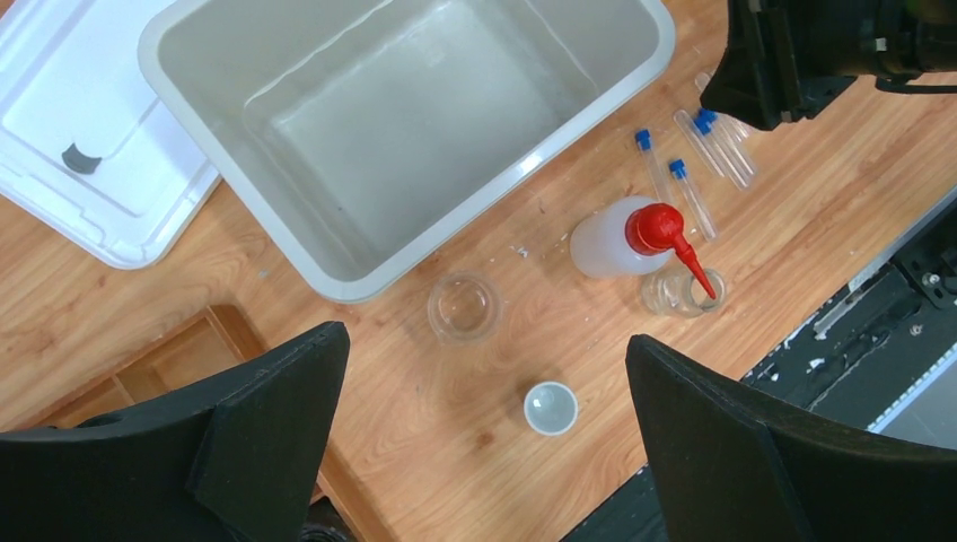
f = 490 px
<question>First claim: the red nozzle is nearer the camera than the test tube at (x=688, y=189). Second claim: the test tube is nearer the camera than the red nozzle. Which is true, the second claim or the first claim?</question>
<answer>the first claim</answer>
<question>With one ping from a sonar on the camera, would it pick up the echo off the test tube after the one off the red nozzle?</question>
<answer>yes</answer>
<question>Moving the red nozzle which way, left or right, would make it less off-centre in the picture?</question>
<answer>left</answer>
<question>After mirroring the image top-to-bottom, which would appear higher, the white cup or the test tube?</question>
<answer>the white cup</answer>
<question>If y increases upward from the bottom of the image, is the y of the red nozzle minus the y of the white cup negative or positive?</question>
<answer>positive</answer>
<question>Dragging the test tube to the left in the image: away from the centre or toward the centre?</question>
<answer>toward the centre</answer>
